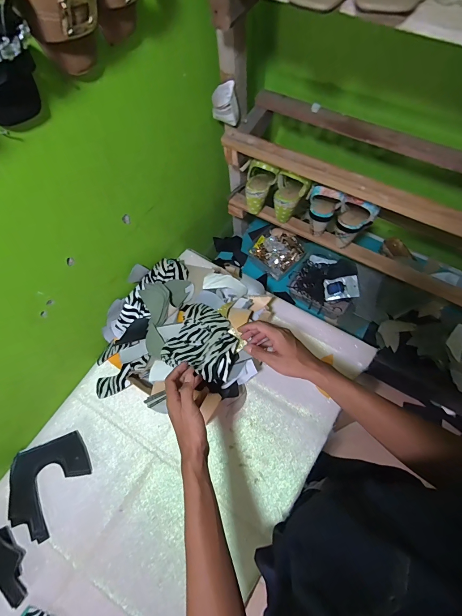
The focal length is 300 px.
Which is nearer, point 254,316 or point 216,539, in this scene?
point 216,539

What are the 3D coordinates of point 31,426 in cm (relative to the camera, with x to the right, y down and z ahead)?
(-49.7, 29.5, 73.6)

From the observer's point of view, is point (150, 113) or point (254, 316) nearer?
point (150, 113)

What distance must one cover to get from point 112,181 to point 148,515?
71.7 centimetres

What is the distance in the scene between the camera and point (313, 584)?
0.947ft

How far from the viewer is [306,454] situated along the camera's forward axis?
2.275 feet

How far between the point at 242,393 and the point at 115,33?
2.357 feet

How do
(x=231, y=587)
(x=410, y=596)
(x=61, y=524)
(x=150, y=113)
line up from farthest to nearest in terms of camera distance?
(x=61, y=524) > (x=150, y=113) > (x=231, y=587) > (x=410, y=596)

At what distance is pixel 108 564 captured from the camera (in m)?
0.624

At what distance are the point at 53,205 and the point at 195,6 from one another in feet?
1.414

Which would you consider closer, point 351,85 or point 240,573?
point 240,573

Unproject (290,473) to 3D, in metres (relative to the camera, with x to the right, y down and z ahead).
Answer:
(0.137, 0.380, 0.680)

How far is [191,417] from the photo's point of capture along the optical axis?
1.427ft

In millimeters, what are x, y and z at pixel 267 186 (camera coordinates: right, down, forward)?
(92, -311, 756)

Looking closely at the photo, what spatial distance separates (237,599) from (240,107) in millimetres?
882

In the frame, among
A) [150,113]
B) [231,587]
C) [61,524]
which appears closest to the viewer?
[231,587]

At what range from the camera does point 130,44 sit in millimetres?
456

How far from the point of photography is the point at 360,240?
1.146 m

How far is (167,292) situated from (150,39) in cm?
49.2

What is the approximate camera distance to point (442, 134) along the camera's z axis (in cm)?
76.6

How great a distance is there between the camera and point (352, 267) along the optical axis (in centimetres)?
93.7

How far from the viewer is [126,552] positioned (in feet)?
2.066

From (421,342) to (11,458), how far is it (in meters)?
1.152
